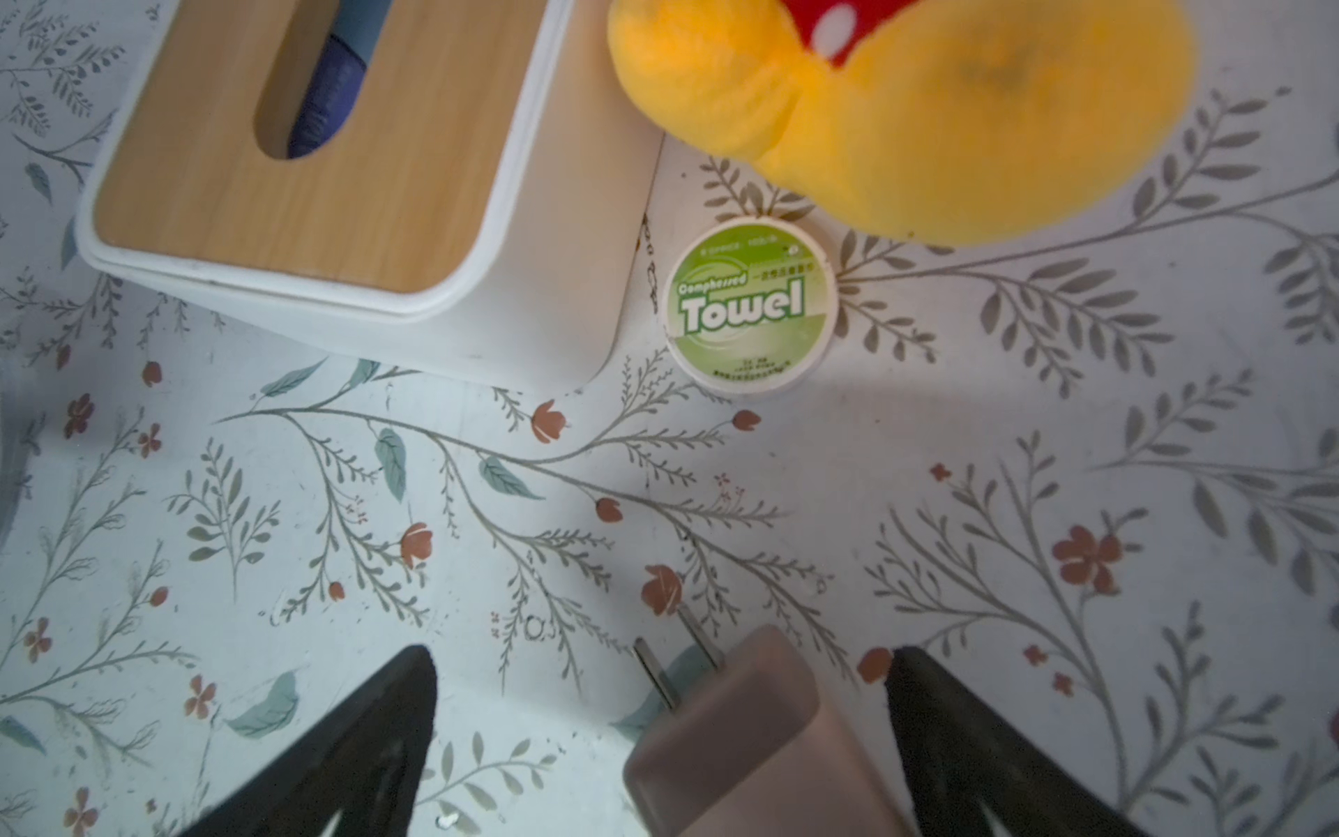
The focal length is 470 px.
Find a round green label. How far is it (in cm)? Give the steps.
Location: (750, 294)
Edges: (669, 336), (824, 272)
Apparent size = sqrt((824 - 669)^2 + (336 - 272)^2) = 168 px
Physical size ≈ 4.3 cm
Distance = focal length * physical size / apparent size = 470 * 4.3 / 168 = 12.0 cm
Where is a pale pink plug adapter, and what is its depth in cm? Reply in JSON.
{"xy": [750, 762], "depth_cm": 8.7}
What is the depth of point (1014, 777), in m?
0.064
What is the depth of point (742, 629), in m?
0.117
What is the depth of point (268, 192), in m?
0.102
